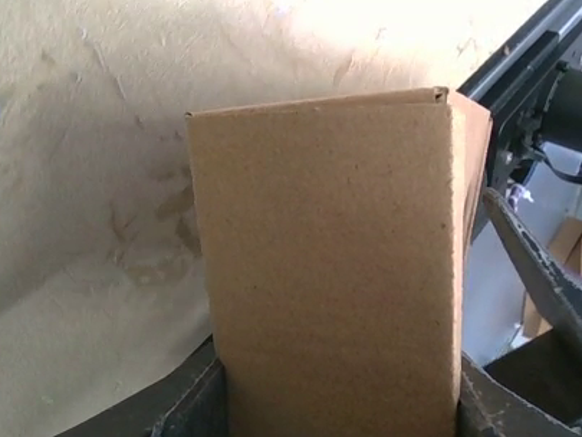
Q1. How far away from the viewer does the paper box @ column 329, row 230 sit? No need to be exact. Answer in a sentence.
A1. The paper box @ column 329, row 230 sits about 100 mm away.

Q2. Depth estimate for the point at column 145, row 341, please. No need to be exact. Answer in a sentence.
A2. It's roughly 201 mm from the lens.

Q3. Tell me how far it is between the point at column 127, row 141 and the paper box @ column 329, row 230. No need to be exact. Tell me briefly.
A3. Looks like 85 mm.

Q4. So which is further, the point at column 216, row 212 or the point at column 505, row 375? Answer in a sentence.
A4. The more distant is the point at column 505, row 375.

